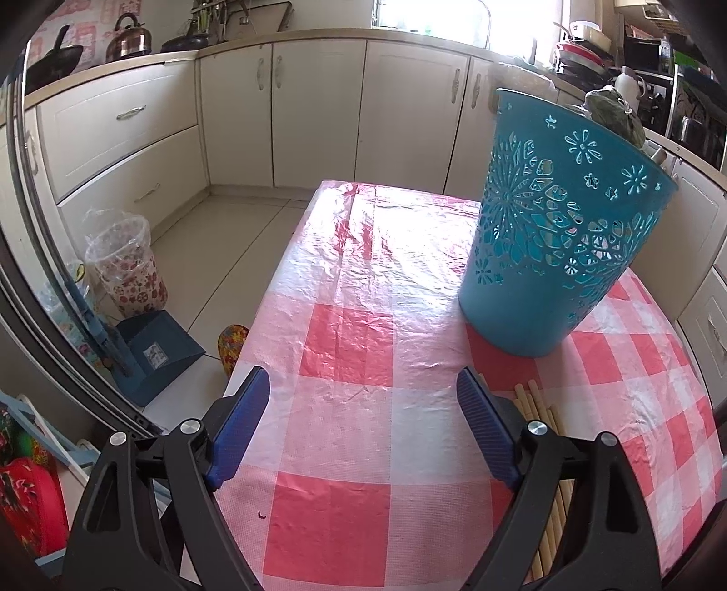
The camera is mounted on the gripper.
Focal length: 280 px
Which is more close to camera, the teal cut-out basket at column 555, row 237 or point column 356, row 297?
The teal cut-out basket at column 555, row 237
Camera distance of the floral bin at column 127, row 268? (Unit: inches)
Approximately 21.3 inches
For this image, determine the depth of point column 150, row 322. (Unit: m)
Approximately 0.656 meters
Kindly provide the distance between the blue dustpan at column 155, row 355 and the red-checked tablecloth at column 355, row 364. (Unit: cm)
Approximately 69.8 centimeters
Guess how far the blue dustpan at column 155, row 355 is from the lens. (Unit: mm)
Approximately 585 millimeters
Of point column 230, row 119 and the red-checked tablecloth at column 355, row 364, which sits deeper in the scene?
Point column 230, row 119
